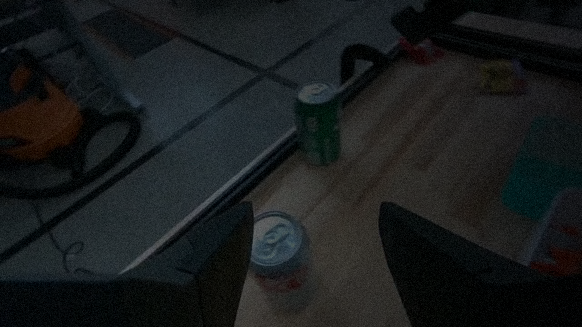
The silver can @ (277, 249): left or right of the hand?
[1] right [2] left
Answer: 2
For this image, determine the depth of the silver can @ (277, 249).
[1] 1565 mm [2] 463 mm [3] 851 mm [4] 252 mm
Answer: 4
